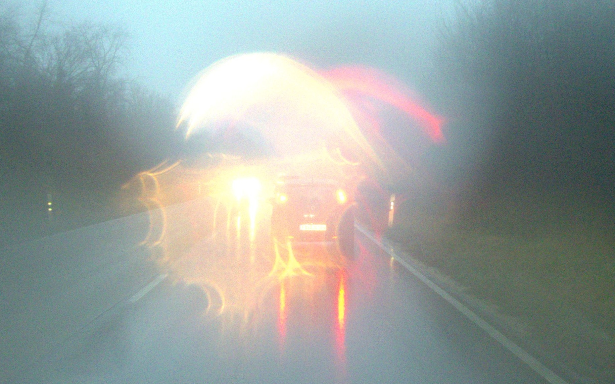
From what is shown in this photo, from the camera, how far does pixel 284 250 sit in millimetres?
21915

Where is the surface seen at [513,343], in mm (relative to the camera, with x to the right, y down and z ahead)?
(1900, 1389, 10598)

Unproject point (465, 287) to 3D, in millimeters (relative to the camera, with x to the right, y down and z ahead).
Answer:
(2171, 1307, 15800)

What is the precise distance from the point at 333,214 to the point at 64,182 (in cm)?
1209

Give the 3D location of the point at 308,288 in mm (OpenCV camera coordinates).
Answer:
(16, 1831, 21848)

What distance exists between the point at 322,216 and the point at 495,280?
630 cm

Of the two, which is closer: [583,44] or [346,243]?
[346,243]

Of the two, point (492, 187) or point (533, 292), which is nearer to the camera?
point (533, 292)

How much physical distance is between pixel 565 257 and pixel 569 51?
15.9 meters

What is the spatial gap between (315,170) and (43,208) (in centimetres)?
1177

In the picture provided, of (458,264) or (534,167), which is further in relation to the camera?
(534,167)

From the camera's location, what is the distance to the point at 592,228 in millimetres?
26529

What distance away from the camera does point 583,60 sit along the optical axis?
30517mm

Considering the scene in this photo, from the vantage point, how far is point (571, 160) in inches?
1292

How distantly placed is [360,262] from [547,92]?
14.4m

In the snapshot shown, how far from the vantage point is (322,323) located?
21979mm

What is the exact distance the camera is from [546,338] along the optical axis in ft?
36.4

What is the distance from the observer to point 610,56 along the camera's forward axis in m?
25.1

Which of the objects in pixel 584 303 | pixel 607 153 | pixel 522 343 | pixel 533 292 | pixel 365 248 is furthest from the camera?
pixel 607 153

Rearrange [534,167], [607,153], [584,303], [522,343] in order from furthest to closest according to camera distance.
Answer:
1. [607,153]
2. [534,167]
3. [584,303]
4. [522,343]

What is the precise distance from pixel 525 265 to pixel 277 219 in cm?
557

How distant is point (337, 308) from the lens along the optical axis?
863 inches

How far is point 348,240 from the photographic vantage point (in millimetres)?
21896
